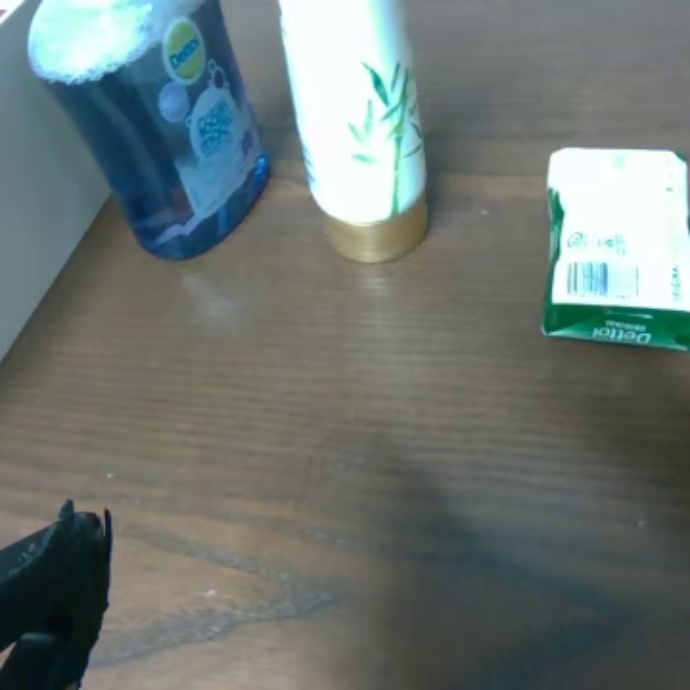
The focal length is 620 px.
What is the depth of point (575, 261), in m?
0.231
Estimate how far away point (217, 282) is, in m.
0.274
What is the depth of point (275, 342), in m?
0.253
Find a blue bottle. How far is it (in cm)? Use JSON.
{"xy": [133, 60], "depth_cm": 21.5}
